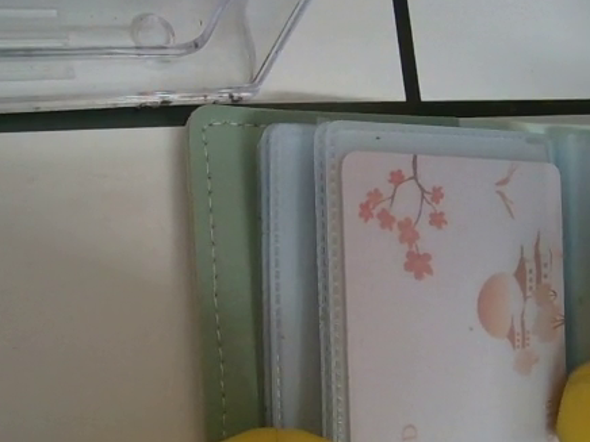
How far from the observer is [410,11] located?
122mm

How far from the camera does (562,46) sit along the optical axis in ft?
0.46

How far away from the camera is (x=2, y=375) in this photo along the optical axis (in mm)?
82

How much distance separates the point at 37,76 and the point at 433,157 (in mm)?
72

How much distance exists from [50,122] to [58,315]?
33 mm

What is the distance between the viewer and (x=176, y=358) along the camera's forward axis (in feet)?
0.30

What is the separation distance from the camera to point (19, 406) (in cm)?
8.2

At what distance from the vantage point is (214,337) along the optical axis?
0.10 m

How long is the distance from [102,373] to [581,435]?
92 millimetres

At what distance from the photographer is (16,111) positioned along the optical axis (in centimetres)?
8.8

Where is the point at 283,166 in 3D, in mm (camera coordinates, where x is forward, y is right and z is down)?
(96, -2, -9)

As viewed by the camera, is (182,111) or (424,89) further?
(424,89)

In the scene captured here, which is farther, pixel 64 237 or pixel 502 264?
pixel 502 264

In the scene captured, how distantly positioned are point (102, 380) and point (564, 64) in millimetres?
131

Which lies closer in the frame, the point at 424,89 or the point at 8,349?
the point at 8,349

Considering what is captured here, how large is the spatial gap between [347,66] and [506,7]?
1.91 inches

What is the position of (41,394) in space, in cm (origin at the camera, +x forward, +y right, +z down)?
(8.3, -4.2, 2.8)

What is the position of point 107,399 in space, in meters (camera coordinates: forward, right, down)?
(0.087, -0.032, 0.030)

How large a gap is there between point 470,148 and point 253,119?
4.3 centimetres

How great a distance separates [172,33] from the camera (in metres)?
0.10

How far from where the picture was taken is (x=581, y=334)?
4.75 inches
